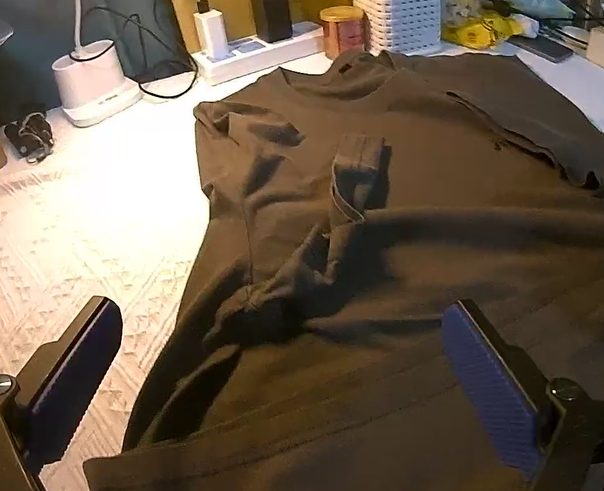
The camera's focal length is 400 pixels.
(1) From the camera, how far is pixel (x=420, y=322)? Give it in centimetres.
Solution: Roughly 22.5 cm
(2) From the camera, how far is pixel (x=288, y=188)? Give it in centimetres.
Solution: Roughly 29.9 cm
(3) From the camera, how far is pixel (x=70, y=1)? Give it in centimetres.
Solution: Roughly 36.2 cm
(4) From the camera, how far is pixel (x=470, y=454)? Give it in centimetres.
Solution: Roughly 17.2 cm
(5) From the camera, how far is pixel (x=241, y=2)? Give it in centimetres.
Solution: Roughly 45.2 cm
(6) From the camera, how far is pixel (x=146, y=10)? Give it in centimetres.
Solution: Roughly 42.4 cm
